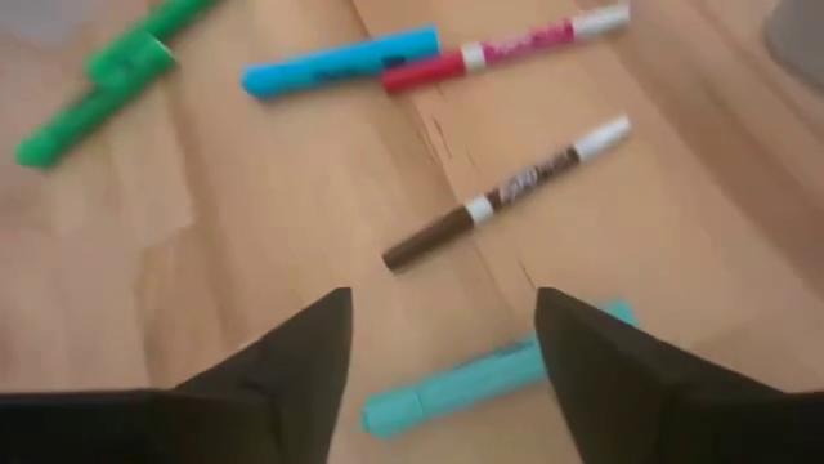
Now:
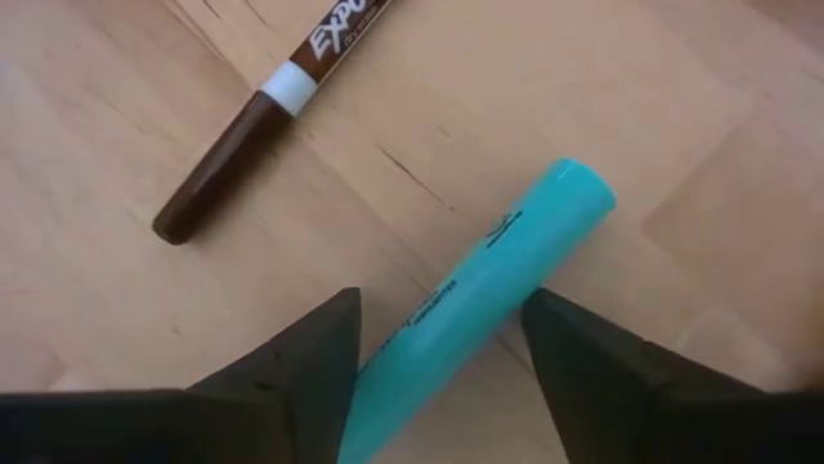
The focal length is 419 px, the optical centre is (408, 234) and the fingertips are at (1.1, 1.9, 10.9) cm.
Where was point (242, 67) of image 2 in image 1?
[455, 188]
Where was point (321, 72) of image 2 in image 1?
[499, 207]
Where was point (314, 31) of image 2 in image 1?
[503, 186]
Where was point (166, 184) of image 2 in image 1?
[393, 236]
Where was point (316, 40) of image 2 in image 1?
[503, 191]
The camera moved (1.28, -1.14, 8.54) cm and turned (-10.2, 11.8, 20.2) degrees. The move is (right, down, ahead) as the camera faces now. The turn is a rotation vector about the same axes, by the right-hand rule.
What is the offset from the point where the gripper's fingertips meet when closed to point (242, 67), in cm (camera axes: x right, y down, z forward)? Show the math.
In image 1: (455, 188)
Lens distortion: small
Without the rotation = (455, 188) rotated by (10.2, -11.8, -20.2) degrees = (337, 113)
Parallax in x = 337 − 242 = 95 px
Pixels from centre = 337 − 408 = -71 px
Depth = (focal length × move right − pixels from centre × move ahead) / parallax = (419 × 1.28 − (-71) × 8.54) / 95 = (536.32 − (-606.34)) / 95 = 1142.66 / 95 = 12.0 cm
Right of the camera = (x − centre x) × depth / focal length = (242 − 408) × 12.0 / 419 = -4.8 cm
Down from the camera = (y − centre y) × depth / focal length = (67 − 234) × 12.0 / 419 = -4.8 cm
Offset = (right, down, depth) − fingertips = (-4.8, -4.8, 12.0) − (1.1, 1.9, 10.9) = (-5.9, -6.7, 1.1) cm
Between the fingers? no
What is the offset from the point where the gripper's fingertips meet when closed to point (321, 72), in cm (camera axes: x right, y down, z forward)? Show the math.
In image 1: (499, 207)
Lens distortion: small
Without the rotation = (499, 207) rotated by (10.2, -11.8, -20.2) degrees = (386, 118)
Parallax in x = 386 − 321 = 65 px
Pixels from centre = 386 − 408 = -22 px
Depth = (focal length × move right − pixels from centre × move ahead) / parallax = (419 × 1.28 − (-22) × 8.54) / 65 = (536.32 − (-187.88)) / 65 = 724.2 / 65 = 11.1 cm
Right of the camera = (x − centre x) × depth / focal length = (321 − 408) × 11.1 / 419 = -2.3 cm
Down from the camera = (y − centre y) × depth / focal length = (72 − 234) × 11.1 / 419 = -4.3 cm
Offset = (right, down, depth) − fingertips = (-2.3, -4.3, 11.1) − (1.1, 1.9, 10.9) = (-3.4, -6.2, 0.2) cm
Between the fingers? no
